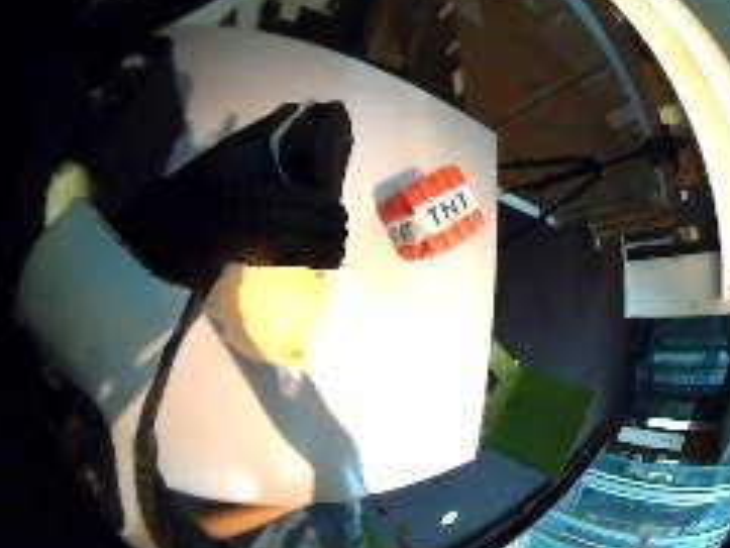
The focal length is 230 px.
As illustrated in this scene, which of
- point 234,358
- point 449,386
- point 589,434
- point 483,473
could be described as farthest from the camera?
point 589,434

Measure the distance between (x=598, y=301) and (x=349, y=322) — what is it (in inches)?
149.67

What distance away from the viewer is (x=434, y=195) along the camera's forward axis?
0.278m

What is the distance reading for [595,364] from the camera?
6.656 feet

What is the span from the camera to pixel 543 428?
23.61 inches

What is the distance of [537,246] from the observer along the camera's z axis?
174.6 centimetres

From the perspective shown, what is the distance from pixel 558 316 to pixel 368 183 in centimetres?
247.6

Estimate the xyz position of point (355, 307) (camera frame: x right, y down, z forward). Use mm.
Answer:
(-15, 50, 345)

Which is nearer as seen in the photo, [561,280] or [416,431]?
[416,431]

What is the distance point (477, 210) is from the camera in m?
0.297

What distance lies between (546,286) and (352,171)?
87.95 inches

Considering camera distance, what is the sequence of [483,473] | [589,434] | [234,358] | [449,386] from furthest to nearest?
[589,434] → [483,473] → [449,386] → [234,358]

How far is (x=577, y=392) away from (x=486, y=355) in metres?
0.673

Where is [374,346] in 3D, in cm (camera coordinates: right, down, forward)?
(1.1, 11.3, 34.8)

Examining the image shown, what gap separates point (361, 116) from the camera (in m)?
0.360

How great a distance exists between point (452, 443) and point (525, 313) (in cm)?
168.0

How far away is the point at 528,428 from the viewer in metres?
0.648

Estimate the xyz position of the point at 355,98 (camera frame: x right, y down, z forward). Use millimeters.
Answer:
(-32, -317, 357)

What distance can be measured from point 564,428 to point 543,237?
74.69 inches

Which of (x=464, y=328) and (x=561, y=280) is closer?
(x=464, y=328)

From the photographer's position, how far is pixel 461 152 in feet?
1.417

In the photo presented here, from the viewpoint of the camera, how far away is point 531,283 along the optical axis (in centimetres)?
165.7

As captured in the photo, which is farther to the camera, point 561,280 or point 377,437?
point 561,280
